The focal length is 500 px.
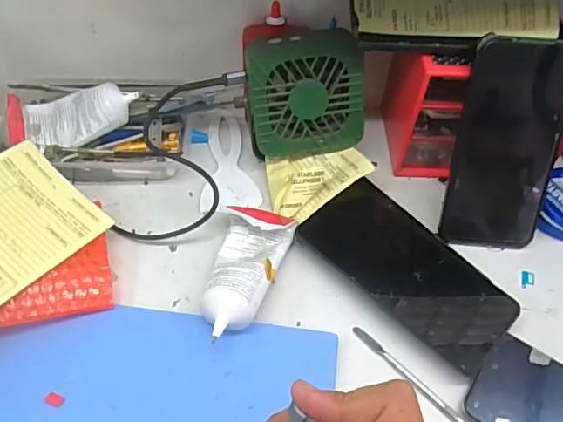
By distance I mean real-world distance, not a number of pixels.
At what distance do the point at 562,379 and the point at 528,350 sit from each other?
0.03 metres

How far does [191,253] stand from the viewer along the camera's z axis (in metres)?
0.41

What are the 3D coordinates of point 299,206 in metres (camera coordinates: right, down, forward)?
(0.015, -0.004, 0.425)

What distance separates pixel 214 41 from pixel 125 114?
105mm

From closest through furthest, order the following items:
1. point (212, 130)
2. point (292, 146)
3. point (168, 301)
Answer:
point (168, 301) → point (292, 146) → point (212, 130)

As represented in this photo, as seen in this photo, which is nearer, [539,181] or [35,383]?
[35,383]

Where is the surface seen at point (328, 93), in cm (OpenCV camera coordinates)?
(3.9, -9.9, 42.2)

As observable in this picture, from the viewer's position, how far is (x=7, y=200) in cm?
38.6

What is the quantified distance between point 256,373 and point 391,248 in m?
0.14

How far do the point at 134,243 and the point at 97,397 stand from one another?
0.13m

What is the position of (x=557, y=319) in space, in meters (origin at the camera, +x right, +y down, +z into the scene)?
(0.214, 0.084, 0.387)

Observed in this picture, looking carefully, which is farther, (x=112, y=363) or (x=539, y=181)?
(x=539, y=181)

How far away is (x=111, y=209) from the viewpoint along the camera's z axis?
43.5cm

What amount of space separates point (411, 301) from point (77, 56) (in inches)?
14.72

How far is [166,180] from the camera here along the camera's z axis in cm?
45.9

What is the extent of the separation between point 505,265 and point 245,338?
0.734 ft

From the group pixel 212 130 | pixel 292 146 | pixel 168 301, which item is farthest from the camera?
pixel 212 130

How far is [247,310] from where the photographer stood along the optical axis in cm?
34.6

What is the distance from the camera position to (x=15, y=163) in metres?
0.40

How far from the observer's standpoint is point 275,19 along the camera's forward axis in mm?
427

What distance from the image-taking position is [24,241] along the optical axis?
0.37 metres

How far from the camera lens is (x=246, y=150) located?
0.48m
